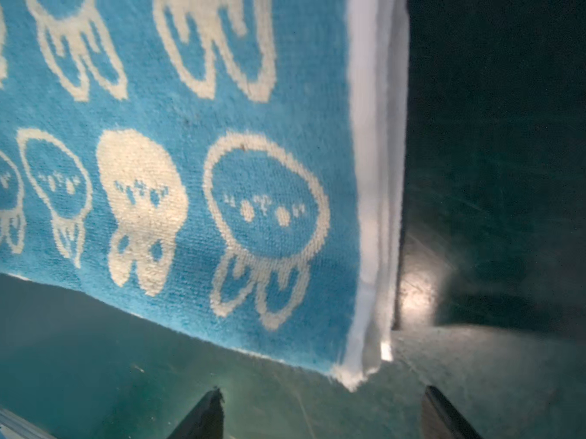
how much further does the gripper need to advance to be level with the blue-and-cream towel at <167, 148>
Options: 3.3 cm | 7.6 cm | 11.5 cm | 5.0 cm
5.0 cm

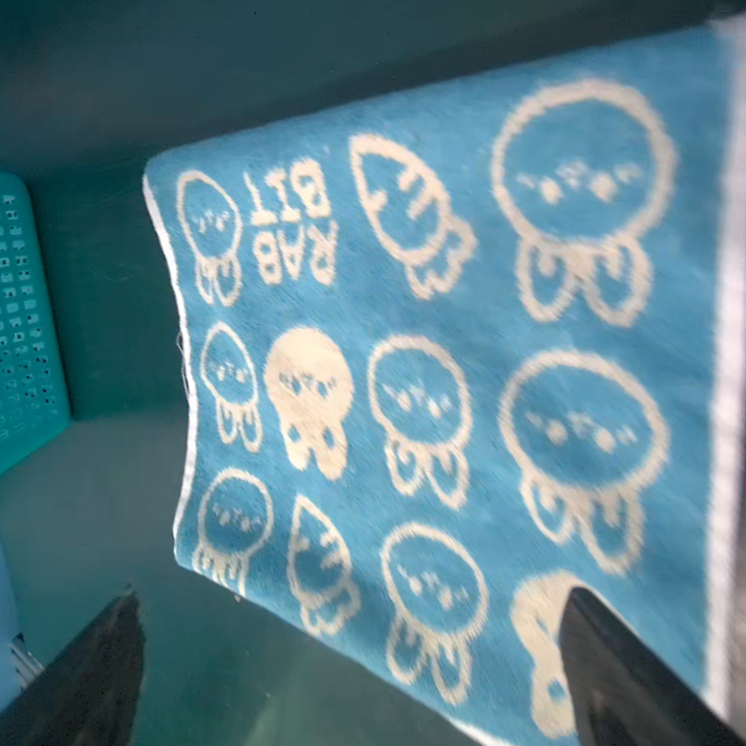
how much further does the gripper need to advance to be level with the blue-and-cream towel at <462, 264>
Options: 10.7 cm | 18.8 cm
10.7 cm

